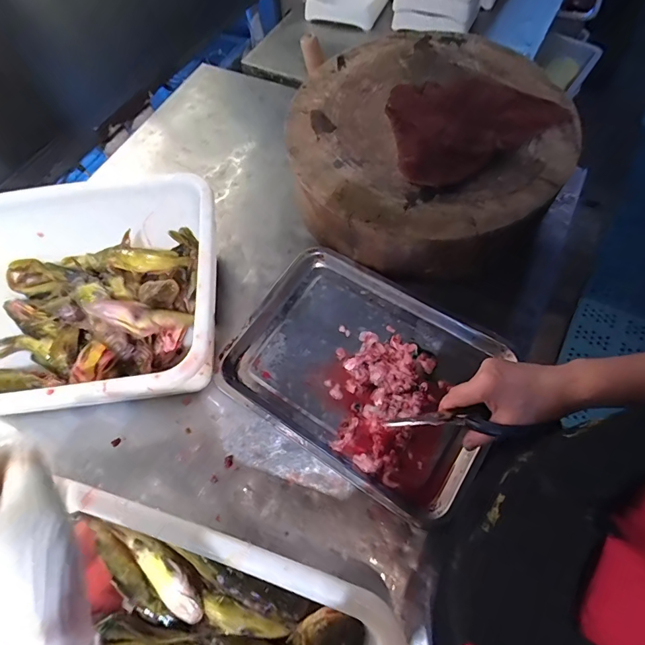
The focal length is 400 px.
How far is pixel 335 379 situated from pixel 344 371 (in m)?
0.016

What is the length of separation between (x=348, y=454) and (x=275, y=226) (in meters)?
0.384

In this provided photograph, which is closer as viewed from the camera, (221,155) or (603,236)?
(221,155)

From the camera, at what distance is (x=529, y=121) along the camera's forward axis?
53.2 centimetres

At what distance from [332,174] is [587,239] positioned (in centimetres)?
120.8

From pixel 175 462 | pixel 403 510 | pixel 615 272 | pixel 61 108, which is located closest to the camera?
pixel 403 510

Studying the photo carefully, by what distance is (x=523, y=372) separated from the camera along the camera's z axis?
1.272 ft

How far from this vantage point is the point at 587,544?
0.203 m

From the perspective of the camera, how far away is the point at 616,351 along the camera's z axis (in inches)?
49.03

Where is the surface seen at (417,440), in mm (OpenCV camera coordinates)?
(117, 145, 488)

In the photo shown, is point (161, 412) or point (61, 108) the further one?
point (61, 108)

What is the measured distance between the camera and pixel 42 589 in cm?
20.4

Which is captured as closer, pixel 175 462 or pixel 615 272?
pixel 175 462

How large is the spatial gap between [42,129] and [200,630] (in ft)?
4.357

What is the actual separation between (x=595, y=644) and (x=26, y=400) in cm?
49.4

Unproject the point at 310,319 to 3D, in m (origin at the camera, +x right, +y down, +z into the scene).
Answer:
(-0.018, -0.004, 0.571)

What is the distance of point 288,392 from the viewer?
52.5cm

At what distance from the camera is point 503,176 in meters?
0.512

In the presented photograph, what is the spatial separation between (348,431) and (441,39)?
0.576m

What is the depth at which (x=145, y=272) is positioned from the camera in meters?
0.558

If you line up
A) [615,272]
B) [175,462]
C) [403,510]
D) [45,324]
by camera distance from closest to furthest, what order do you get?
[403,510] < [175,462] < [45,324] < [615,272]

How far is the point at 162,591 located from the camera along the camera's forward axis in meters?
0.406

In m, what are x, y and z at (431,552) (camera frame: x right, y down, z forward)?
(0.119, 0.253, 0.435)
